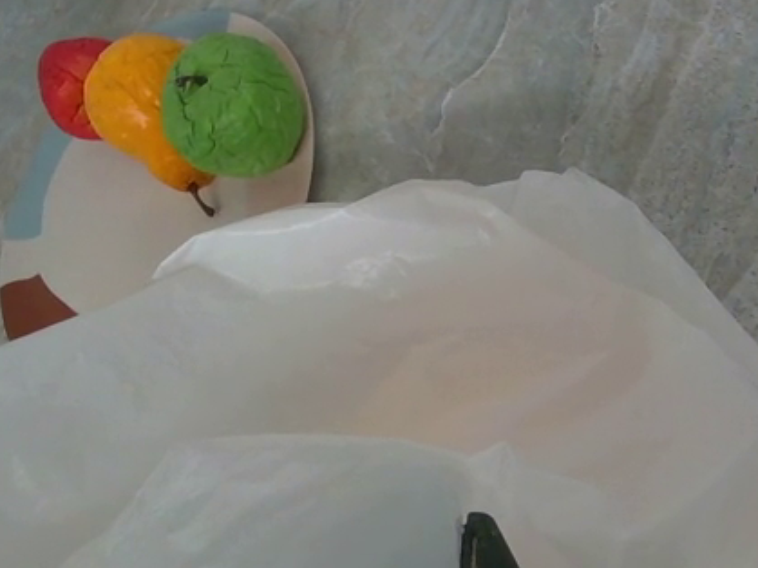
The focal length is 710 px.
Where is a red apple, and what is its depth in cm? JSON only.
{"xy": [66, 62], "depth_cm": 40.4}
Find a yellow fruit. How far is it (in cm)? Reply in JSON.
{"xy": [131, 71], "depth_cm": 36.7}
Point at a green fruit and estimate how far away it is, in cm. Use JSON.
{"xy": [230, 104], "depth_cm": 33.2}
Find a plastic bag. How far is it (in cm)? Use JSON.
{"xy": [420, 355], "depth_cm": 24.3}
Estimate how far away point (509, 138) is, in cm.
33.2
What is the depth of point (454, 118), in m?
0.349
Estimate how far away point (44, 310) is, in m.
0.439
